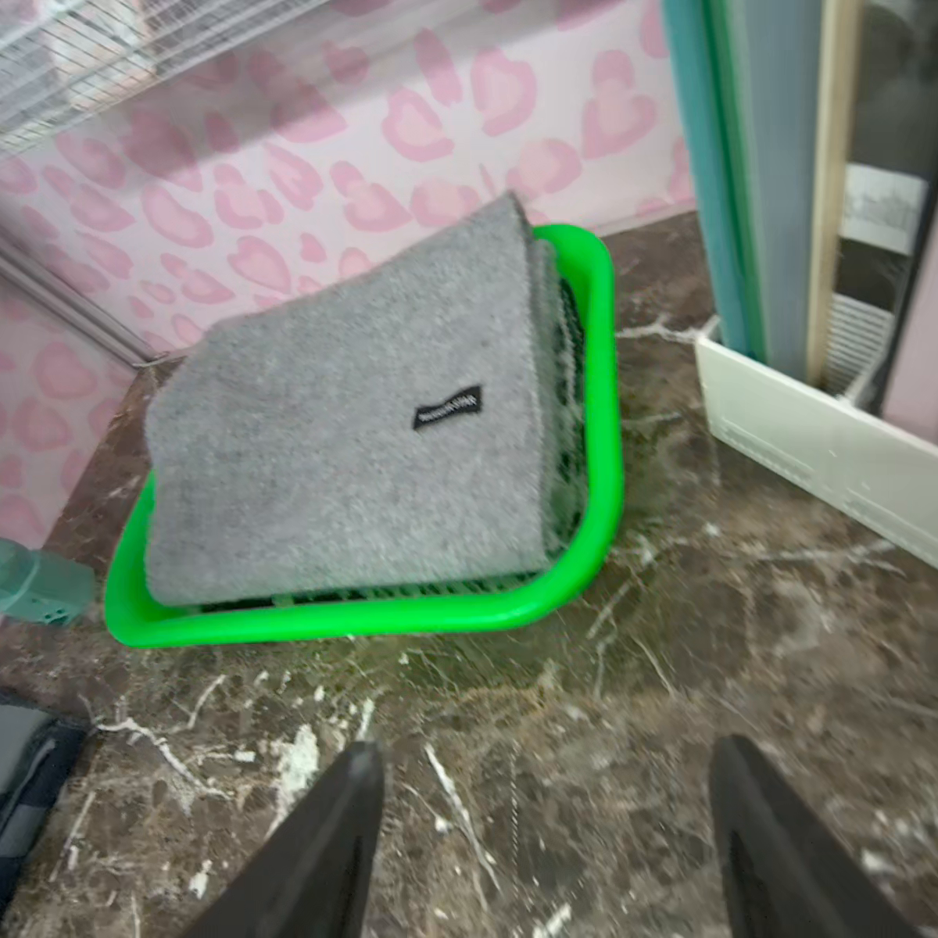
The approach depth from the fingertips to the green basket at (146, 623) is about 0.20 meters.
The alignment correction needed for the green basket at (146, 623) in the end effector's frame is 0.26 meters left and 0.15 meters down.
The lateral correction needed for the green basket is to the left.
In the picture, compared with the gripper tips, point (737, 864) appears lower.
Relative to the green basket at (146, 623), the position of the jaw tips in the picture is lower.
